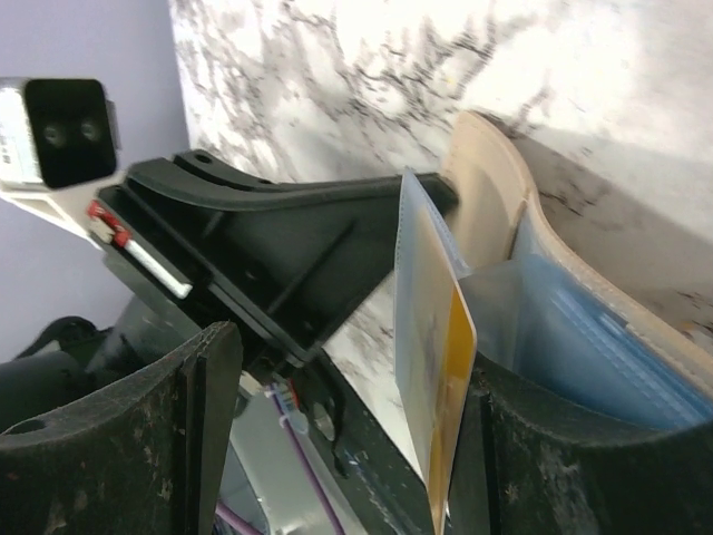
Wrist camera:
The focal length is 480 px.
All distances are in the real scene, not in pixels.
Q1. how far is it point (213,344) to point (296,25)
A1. 188 mm

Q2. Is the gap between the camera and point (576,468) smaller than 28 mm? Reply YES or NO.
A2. NO

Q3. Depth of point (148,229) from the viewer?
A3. 179 mm

